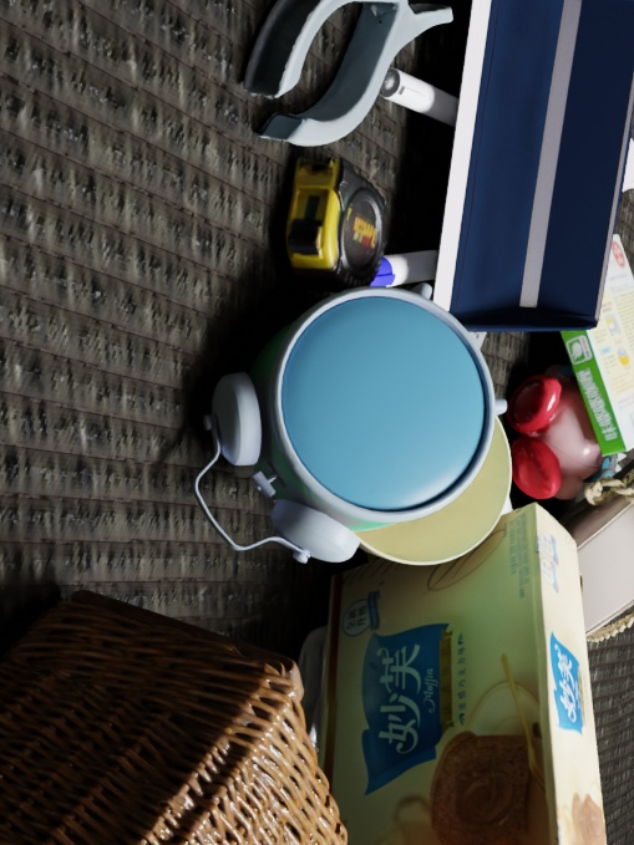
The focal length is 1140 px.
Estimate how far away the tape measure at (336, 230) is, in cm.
60.6
